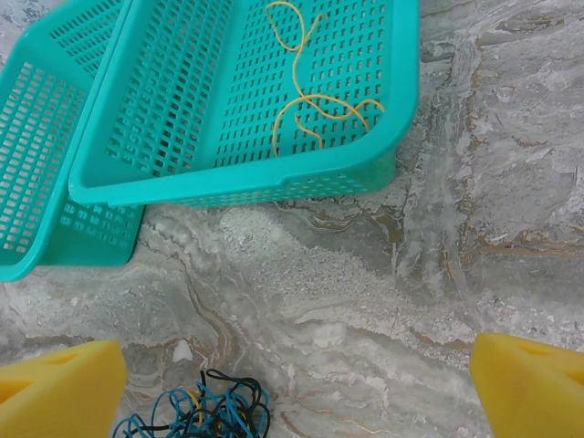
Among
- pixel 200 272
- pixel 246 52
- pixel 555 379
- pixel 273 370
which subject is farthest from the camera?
pixel 246 52

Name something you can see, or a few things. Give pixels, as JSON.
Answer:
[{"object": "single yellow cable", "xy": [306, 100]}]

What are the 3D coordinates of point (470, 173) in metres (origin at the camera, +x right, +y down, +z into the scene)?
(0.118, -0.030, 0.236)

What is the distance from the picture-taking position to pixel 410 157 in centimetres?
26.1

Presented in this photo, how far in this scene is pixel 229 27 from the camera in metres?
0.41

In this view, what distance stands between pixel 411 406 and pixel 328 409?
0.173 feet

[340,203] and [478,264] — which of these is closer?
[478,264]

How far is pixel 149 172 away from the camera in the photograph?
318mm

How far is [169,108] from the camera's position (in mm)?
343

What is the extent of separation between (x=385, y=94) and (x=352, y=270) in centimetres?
14.5

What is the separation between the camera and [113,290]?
36.7 cm

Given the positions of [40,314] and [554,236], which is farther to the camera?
[40,314]

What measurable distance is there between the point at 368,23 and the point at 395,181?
0.16m

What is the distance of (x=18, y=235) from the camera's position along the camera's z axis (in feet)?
1.48

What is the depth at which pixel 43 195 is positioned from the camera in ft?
1.57

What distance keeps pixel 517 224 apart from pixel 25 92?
1.935 feet

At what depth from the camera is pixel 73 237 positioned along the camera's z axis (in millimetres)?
300

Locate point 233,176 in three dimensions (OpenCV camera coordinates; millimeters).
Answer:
(-32, -23, 190)
